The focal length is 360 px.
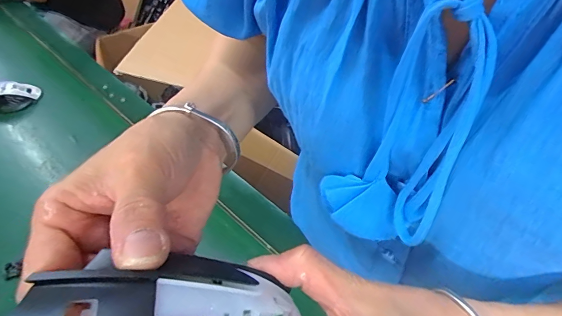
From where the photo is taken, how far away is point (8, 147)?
0.686 metres

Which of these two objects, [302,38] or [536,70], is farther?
[302,38]

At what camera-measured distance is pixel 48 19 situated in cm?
117.0

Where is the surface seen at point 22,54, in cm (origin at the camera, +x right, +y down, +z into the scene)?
(-66.8, -27.2, 99.6)

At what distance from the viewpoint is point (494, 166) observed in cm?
14.9

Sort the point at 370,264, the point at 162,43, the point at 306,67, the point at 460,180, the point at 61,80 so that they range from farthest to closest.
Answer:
the point at 61,80 > the point at 162,43 > the point at 370,264 > the point at 306,67 > the point at 460,180

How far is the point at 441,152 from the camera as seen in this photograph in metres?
0.168

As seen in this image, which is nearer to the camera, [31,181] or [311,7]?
[311,7]

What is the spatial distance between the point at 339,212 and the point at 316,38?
0.325ft

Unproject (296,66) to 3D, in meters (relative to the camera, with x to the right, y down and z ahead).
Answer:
(0.009, -0.050, 0.196)

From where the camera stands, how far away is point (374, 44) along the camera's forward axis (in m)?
0.164

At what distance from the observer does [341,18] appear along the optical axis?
0.167 m

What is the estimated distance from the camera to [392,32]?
0.162 m

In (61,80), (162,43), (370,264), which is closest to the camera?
(370,264)

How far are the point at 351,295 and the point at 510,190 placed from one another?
0.273 feet

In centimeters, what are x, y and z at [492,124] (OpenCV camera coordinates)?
(9.1, -1.4, 14.7)

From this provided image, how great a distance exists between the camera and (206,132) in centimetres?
22.8

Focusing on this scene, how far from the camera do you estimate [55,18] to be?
1.200 m

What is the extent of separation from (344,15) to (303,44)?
2.8 centimetres

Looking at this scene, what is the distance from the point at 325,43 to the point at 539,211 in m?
0.121

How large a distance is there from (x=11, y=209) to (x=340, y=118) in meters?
0.789

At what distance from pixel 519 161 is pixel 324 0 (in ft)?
0.367

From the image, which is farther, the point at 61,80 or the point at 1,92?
the point at 61,80
